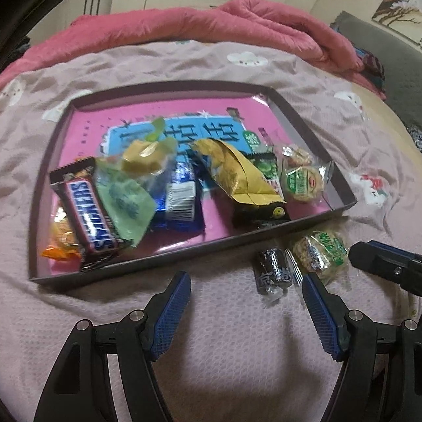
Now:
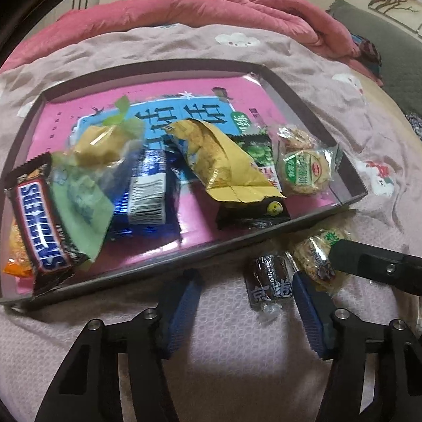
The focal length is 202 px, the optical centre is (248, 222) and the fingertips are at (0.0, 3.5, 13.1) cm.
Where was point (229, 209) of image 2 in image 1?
[242, 211]
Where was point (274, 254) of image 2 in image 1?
[277, 248]
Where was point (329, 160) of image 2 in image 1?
[323, 174]
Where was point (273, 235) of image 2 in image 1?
[277, 235]
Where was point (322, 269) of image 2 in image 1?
[314, 262]
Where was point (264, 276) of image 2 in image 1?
[269, 264]
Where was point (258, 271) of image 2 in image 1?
[264, 261]
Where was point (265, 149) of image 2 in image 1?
[271, 165]
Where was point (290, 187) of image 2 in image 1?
[291, 196]
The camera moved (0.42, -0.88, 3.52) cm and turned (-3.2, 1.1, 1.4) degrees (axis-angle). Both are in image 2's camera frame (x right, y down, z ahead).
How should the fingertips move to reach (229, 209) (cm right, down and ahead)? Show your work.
Match in image 1: (242, 211)
Lens distortion: small
Without the rotation = (242, 211) rotated by (3.2, -1.1, -1.4) degrees = (238, 200)
Parallax in x = 238 - 229 = 9 px, too small to triangulate
Depth ≈ 13.0 cm
Right of the camera = (x - centre x) · depth / focal length = (229 - 248) · 13.0 / 202 = -1.2 cm
Down from the camera = (y - centre y) · depth / focal length = (209 - 222) · 13.0 / 202 = -0.8 cm
Offset = (right, down, depth) - fingertips = (-1.2, -0.8, 13.0) - (0.0, 3.5, 13.1) = (-1.2, -4.3, -0.1) cm
Between the fingers? no
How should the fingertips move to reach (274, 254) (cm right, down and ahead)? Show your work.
Match in image 1: (277, 248)
Lens distortion: small
Without the rotation = (277, 248) rotated by (3.2, -1.1, -1.4) degrees = (273, 236)
Parallax in y = 236 - 254 = -18 px
Pixels from centre = 236 - 222 = 14 px
Depth = (focal length · move down - pixels from centre · move ahead) / parallax = (202 · (-0.88) - 14 · 3.52) / (-18) = (-177.76 - 49.28) / (-18) = -227.04 / (-18) = 12.6 cm
Right of the camera = (x - centre x) · depth / focal length = (274 - 248) · 12.6 / 202 = 1.6 cm
Down from the camera = (y - centre y) · depth / focal length = (254 - 222) · 12.6 / 202 = 2.0 cm
Offset = (right, down, depth) - fingertips = (1.6, 2.0, 12.6) - (0.0, 3.5, 13.1) = (1.6, -1.5, -0.5) cm
Between the fingers? maybe
